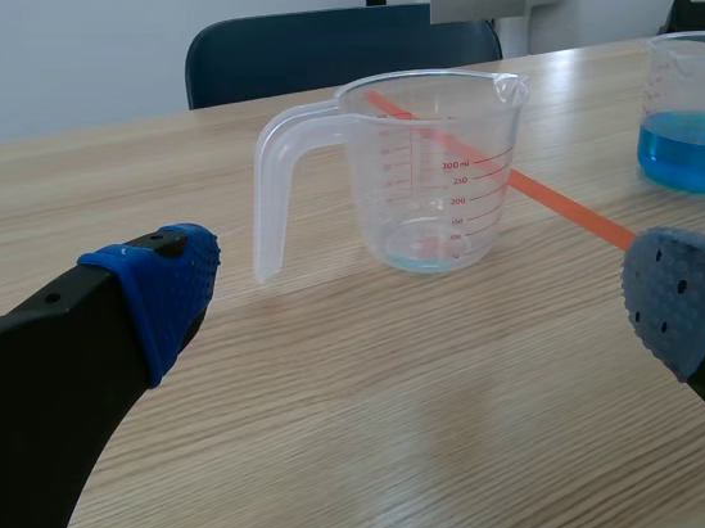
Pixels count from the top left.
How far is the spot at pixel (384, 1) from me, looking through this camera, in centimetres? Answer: Around 179.4 cm.
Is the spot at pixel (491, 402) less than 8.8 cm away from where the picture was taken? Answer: No
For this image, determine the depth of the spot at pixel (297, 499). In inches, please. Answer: The depth is 6.4 in.
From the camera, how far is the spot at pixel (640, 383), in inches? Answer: Maybe 7.6 in.
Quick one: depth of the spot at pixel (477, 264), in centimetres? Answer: I'd estimate 27.1 cm.
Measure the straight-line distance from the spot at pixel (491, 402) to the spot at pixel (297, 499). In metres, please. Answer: My estimate is 0.079 m.
